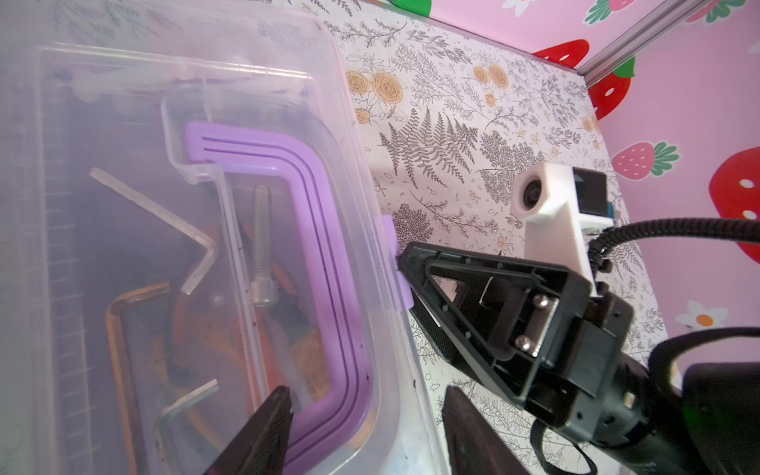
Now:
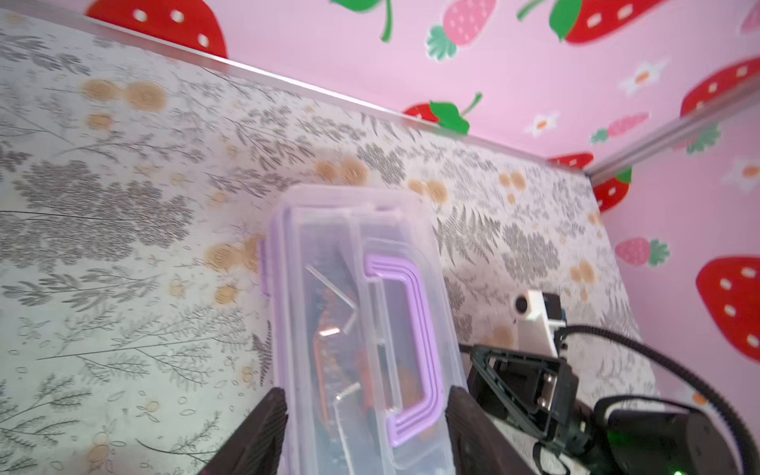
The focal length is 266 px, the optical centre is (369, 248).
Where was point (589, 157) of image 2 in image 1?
[584, 48]
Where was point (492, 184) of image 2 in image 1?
[464, 80]
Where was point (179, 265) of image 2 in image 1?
out of view
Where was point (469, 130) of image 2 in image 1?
[431, 10]
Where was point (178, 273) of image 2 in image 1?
out of view
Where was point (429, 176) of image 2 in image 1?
[375, 66]
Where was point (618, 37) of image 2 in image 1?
out of view
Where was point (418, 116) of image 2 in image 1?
out of view
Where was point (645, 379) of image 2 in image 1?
[648, 305]
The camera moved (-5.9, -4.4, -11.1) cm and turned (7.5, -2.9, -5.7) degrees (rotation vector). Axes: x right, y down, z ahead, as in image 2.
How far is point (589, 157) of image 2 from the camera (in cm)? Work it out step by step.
Match in image 1: (584, 48)
Lens distortion: small, but non-square pixels can throw off triangulation
Estimated depth ≈ 64.2 cm
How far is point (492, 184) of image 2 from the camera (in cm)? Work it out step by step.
Match in image 1: (464, 80)
Lens distortion: small, but non-square pixels can throw off triangulation
Estimated depth ≈ 50.8 cm
